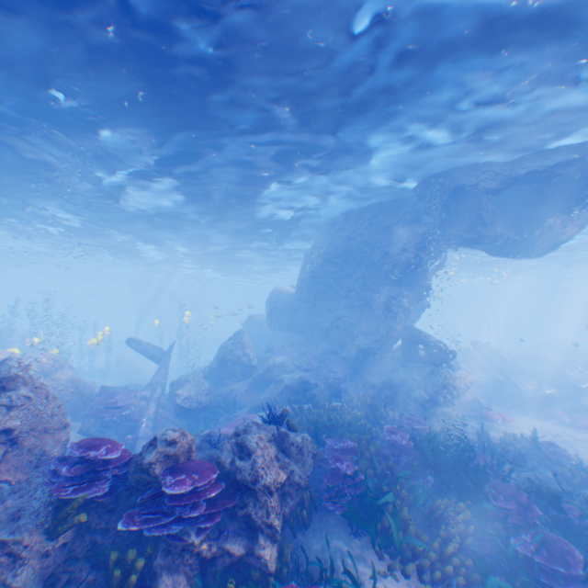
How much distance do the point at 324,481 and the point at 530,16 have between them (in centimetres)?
1226

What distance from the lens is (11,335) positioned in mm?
26047

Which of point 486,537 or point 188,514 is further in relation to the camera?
point 486,537

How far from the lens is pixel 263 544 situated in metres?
5.38

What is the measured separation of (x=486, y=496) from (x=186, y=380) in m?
13.7

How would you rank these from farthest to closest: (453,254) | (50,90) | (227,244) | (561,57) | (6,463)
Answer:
(453,254) → (227,244) → (50,90) → (561,57) → (6,463)

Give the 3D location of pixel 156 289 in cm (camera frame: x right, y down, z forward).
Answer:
(-2203, -66, 4716)

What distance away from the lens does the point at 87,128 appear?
10.9 meters

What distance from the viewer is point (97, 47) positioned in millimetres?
7648

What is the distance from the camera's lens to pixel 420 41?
7.43 meters

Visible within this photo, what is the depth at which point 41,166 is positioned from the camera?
13711mm

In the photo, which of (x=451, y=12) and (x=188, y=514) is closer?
(x=188, y=514)

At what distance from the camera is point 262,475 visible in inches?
220

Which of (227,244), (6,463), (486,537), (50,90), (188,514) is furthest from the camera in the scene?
(227,244)

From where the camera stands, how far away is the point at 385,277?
1747cm

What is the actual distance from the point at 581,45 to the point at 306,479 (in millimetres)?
12626

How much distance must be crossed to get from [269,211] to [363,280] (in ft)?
24.8

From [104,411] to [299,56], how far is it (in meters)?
15.0

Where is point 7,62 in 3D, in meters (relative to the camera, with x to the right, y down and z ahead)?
(-7.92, -6.39, 8.13)

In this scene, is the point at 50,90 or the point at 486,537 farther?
the point at 50,90

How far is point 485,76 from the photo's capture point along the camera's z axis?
27.8 ft

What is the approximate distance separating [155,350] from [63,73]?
15080 millimetres

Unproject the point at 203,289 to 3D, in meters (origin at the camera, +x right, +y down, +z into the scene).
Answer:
(-21.78, -0.99, 70.75)
